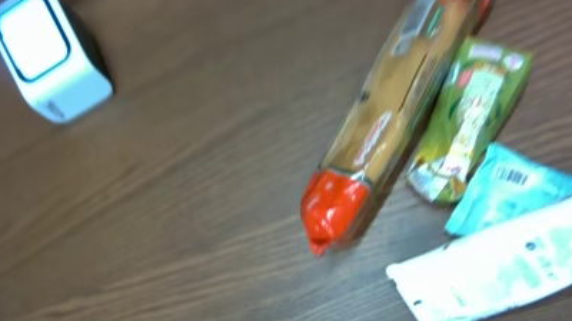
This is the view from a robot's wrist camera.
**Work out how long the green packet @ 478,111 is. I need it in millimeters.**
It's 140 mm long.

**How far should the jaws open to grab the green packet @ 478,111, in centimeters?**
5.3 cm wide.

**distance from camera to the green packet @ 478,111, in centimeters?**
Close to 36.1 cm.

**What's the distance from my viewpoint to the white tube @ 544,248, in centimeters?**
About 33.7 cm.

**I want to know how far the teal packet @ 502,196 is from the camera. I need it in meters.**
Maybe 0.371 m.

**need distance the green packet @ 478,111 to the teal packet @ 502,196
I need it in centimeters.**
They're about 7.1 cm apart.

